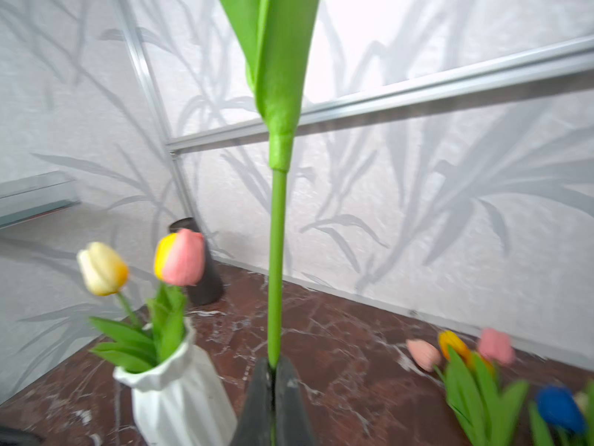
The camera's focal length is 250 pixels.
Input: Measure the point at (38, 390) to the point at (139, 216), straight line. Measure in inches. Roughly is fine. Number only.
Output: 18
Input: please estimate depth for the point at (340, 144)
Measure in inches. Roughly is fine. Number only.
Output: 20
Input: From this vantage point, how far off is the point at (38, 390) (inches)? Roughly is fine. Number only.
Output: 19
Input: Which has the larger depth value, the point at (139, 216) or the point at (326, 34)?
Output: point at (139, 216)
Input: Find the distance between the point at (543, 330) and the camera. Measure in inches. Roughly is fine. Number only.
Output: 18
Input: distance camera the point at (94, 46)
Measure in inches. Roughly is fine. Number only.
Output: 24
